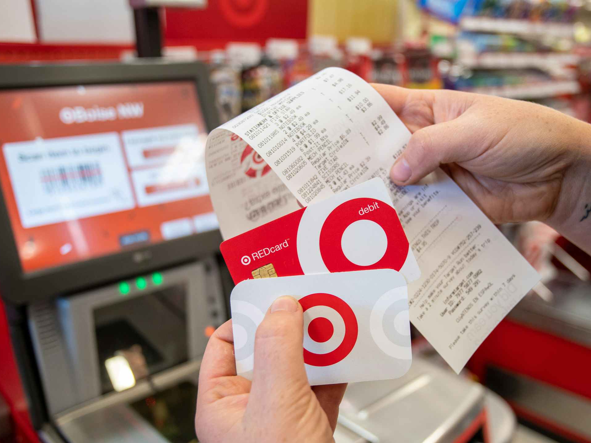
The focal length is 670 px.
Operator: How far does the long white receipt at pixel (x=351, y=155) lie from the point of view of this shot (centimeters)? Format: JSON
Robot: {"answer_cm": 32.7}
